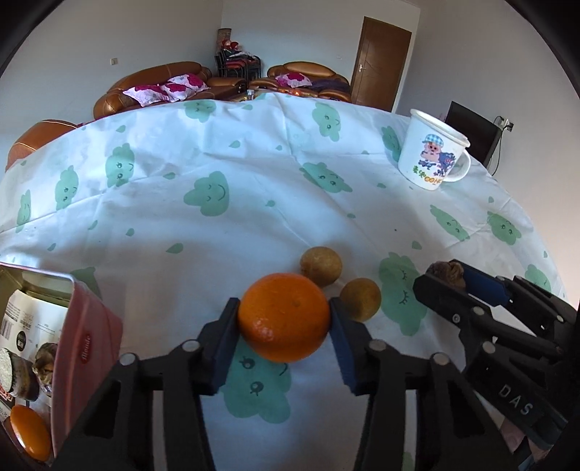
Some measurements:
Input: Which is the closer of the two, the spot at [377, 272] or the spot at [434, 91]? Return JSON.
Output: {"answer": "spot at [377, 272]"}
Input: Estimate the camera's range to the spot at [376, 106]. I need it in centimetres. Return JSON.
Output: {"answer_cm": 325.1}
Input: Camera distance of the spot at [192, 310]? I need it in centimetres. Return JSON.
Output: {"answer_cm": 12.2}
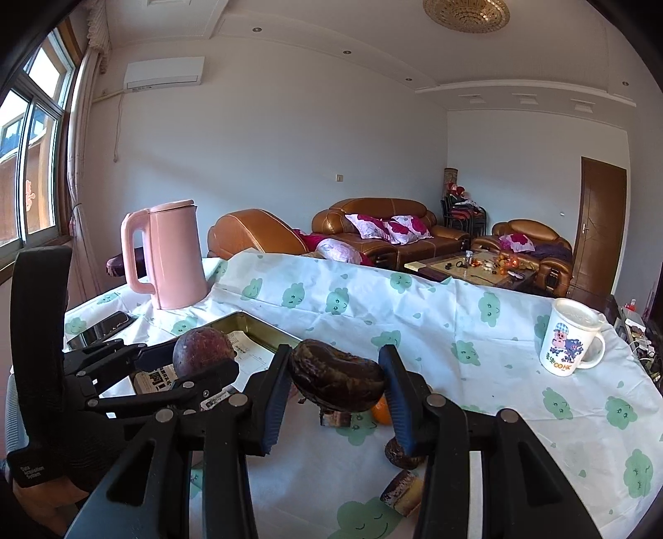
Input: Which is the closer of the two, the spot at [433, 127] or the spot at [393, 295]? Return JSON.
Output: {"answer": "spot at [393, 295]"}
Input: Estimate the camera's range to the spot at [199, 318]. I need it in centimetres. Return JSON.
Output: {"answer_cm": 41.3}
Input: Camera distance of the spot at [517, 142]? I need it in centimetres. Return JSON.
Output: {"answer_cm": 288.4}
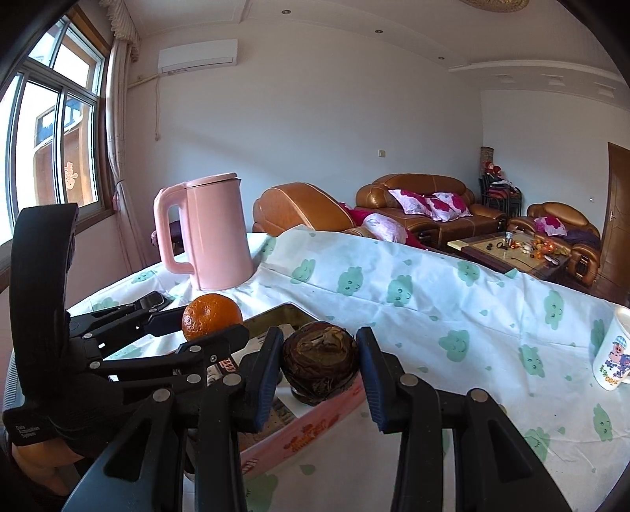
Input: Estimate the camera's range to the spot at [121, 253]. I need it in centimetres. Return JSON.
Output: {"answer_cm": 155.7}
Input: Camera distance of the spot at [242, 289]? I need it in centimetres. Return JSON.
Output: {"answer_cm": 42.9}
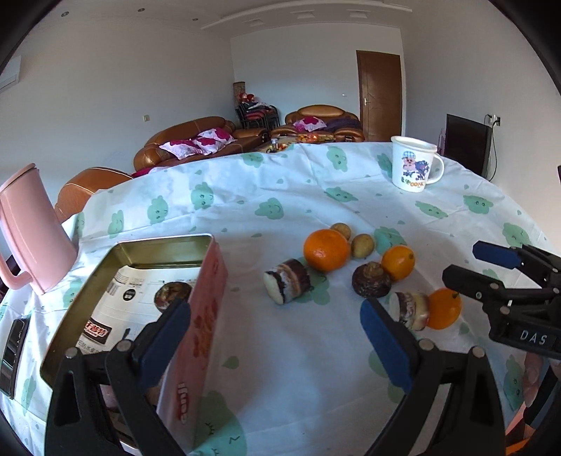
Input: Estimate the camera's range to the spot at [424, 122]. I need it in centimetres. Return JSON.
Output: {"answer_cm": 250.6}
Input: Camera distance of the spot at [341, 253]? I need it in centimetres. Return JSON.
Output: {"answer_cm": 20.1}
